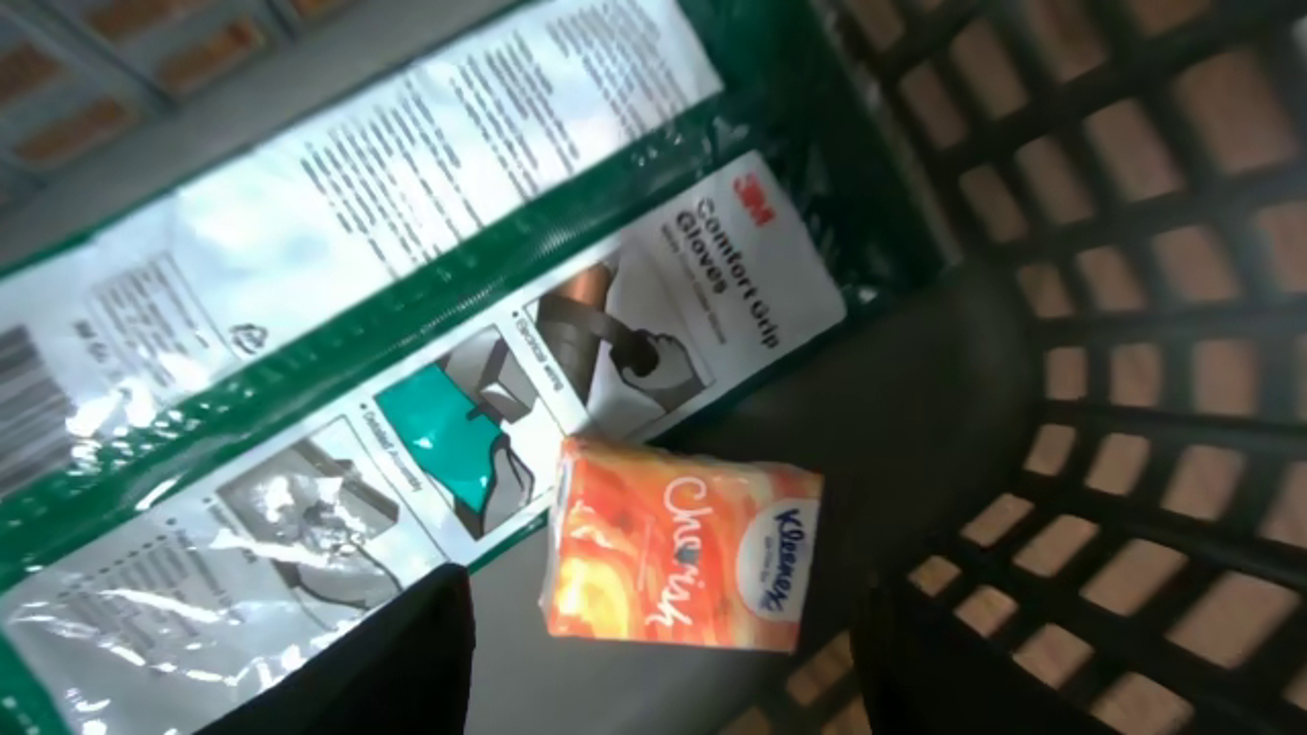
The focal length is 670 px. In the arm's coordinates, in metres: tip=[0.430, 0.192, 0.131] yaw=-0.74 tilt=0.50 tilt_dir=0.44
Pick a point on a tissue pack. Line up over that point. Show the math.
Tissue pack: pixel (674, 535)
Where the gripper would land: (592, 498)
Offset right in the picture ≈ 0.021 m
Offset up in the picture ≈ -0.010 m
Picture right, in the arm's axes = (cos(yaw), sin(yaw)) = (cos(-0.74), sin(-0.74)) = (0.738, -0.674)
Picture up, in the arm's axes = (-sin(yaw), cos(yaw)) = (0.674, 0.738)
Move = offset right · picture right + offset up · picture up = 0.021 · (0.738, -0.674) + (-0.010) · (0.674, 0.738) = (0.009, -0.022) m
New position = tip + move = (0.430, 0.192) + (0.009, -0.022) = (0.439, 0.170) m
Distance to move = √(0.009² + (-0.022)²) = 0.024 m
Lined up before the move (within 0.02 m)? 0.024 ≥ 0.02, so no
